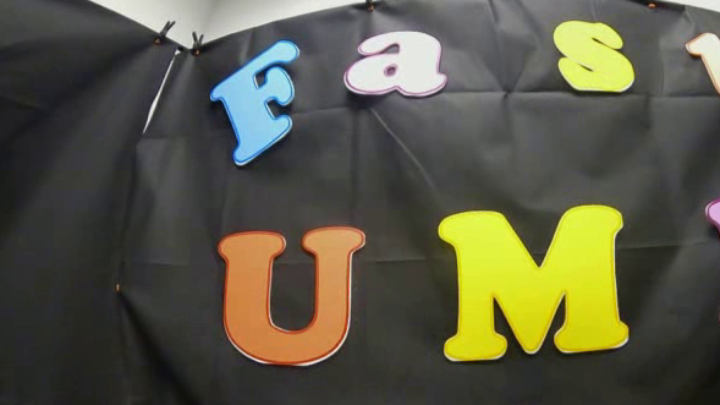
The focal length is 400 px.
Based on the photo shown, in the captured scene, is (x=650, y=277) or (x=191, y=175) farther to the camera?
(x=191, y=175)

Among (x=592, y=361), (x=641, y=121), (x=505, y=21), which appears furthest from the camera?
(x=505, y=21)

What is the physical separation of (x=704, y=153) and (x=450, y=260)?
0.574m

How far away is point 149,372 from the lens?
0.692m

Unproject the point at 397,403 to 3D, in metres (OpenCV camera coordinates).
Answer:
(0.058, 0.385, 0.575)

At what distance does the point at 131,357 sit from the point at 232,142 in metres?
0.594

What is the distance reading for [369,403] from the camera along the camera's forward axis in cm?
58.7

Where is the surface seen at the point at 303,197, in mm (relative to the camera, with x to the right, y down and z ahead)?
(-110, -13, 756)

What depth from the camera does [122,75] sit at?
32.20 inches

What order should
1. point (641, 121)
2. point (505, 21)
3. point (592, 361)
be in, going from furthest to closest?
1. point (505, 21)
2. point (641, 121)
3. point (592, 361)

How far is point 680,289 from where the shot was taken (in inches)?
19.57

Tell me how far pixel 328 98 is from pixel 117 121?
0.522 meters

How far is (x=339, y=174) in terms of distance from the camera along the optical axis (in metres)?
0.752

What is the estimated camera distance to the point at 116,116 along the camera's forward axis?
802 mm

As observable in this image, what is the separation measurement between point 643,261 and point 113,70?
1.255 metres

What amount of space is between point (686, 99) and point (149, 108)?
1254mm

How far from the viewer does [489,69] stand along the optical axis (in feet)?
2.396

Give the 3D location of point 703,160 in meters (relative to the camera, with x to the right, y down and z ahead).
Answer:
(0.649, -0.130, 0.530)

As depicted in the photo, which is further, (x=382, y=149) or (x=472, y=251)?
(x=382, y=149)

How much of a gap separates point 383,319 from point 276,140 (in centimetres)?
47.4

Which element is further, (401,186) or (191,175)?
(191,175)

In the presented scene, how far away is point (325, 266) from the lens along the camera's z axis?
2.275 feet

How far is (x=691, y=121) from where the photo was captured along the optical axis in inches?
21.87
